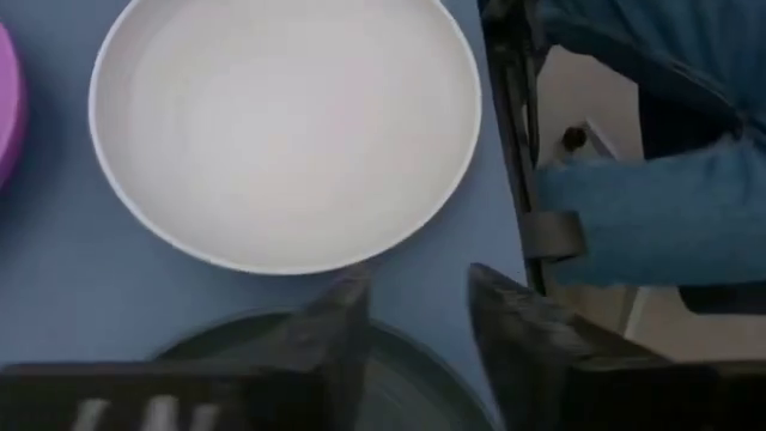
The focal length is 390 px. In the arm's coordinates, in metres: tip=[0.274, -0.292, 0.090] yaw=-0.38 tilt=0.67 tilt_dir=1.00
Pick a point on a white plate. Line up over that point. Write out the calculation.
White plate: pixel (287, 126)
Where the gripper would land: (380, 311)
Gap right in the image ~ -0.053 m
Gap up in the image ~ 0.098 m
Image right, in the arm's axes = (cos(yaw), sin(yaw)) = (cos(-0.38), sin(-0.38)) = (0.929, -0.371)
Image up, in the arm's axes = (-sin(yaw), cos(yaw)) = (0.371, 0.929)
Move = gap right * image right + gap up * image up = -0.053 * (0.929, -0.371) + 0.098 * (0.371, 0.929) = (-0.013, 0.111) m
Goal = tip + move = (0.274, -0.292) + (-0.013, 0.111) = (0.261, -0.181) m
Length of the move = sqrt((-0.013)**2 + 0.111**2) = 0.112 m
Already lined up (within 0.02 m)? 0.112 >= 0.02, so no
